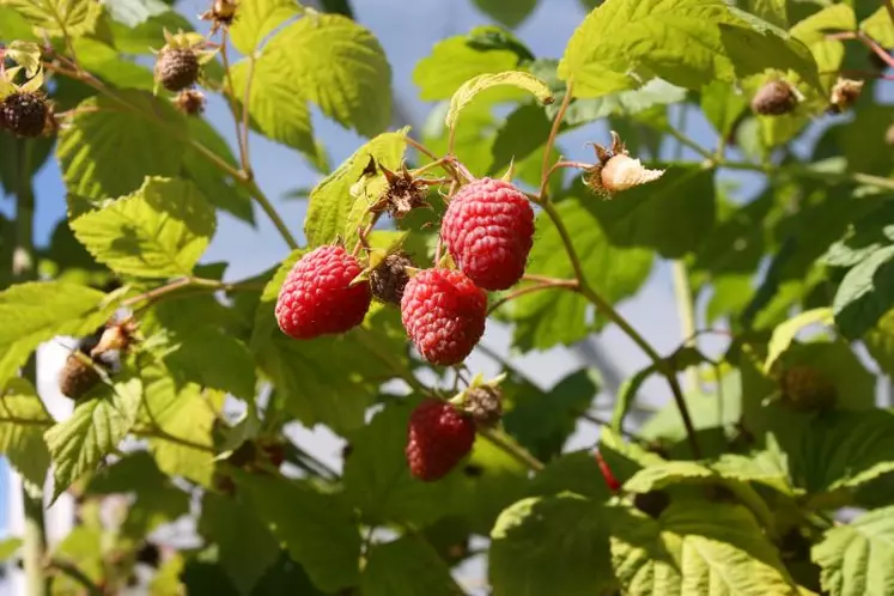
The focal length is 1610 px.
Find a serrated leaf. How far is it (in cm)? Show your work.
Location: (150, 230)
Opposite edges: (80, 241), (216, 219)
Size in pixels = sqrt((216 - 80)**2 + (241 - 219)**2) = 138 px
True size ~ 3.3 cm
Distance = focal length * true size / size in pixels = 1610 * 3.3 / 138 = 38.5 cm
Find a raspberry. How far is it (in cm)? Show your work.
Location: (490, 232)
Opposite edges: (482, 178), (497, 289)
Size in pixels = sqrt((497 - 482)**2 + (289 - 178)**2) = 112 px
True size ~ 2.1 cm
Distance = focal length * true size / size in pixels = 1610 * 2.1 / 112 = 30.2 cm
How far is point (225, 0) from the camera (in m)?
0.369
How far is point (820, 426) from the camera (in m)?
0.409
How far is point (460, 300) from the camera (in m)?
0.306
